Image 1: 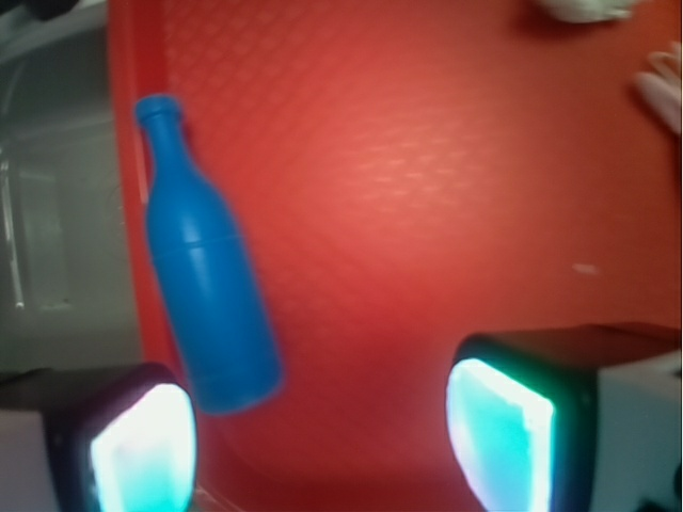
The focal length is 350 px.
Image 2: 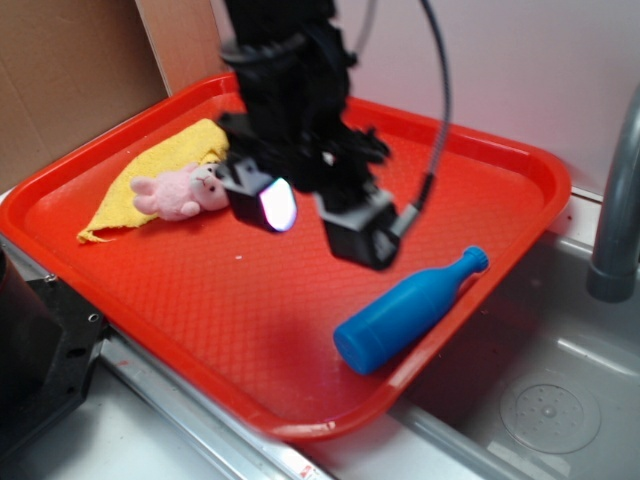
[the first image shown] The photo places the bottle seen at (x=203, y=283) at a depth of 115 mm.
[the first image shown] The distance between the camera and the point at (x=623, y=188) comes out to 130 mm.
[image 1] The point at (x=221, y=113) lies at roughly 140 mm from the camera.
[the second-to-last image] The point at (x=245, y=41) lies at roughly 139 mm from the camera.
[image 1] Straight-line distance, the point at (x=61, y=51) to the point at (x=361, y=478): 232 mm.
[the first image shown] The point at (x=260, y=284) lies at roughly 141 mm from the camera.
